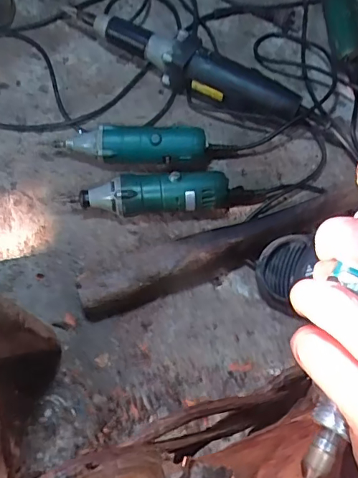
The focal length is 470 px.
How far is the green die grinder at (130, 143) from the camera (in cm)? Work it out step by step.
Opposite edges: (55, 143), (206, 145)
True size ≈ 21.0 cm
Size in the image = √((206 - 55)² + (145 - 143)²) = 151 px
Distance = focal length · true size / size in the image = 470 · 21.0 / 151 = 65.4 cm
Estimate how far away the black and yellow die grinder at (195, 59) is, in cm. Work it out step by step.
Opposite edges: (73, 7), (279, 118)
True size ≈ 34.9 cm
Size in the image = √((279 - 73)² + (118 - 7)²) = 234 px
Distance = focal length · true size / size in the image = 470 · 34.9 / 234 = 70.1 cm
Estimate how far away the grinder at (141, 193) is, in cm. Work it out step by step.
Opposite edges: (73, 200), (228, 194)
True size ≈ 20.7 cm
Size in the image = √((228 - 73)² + (200 - 194)²) = 155 px
Distance = focal length · true size / size in the image = 470 · 20.7 / 155 = 62.8 cm
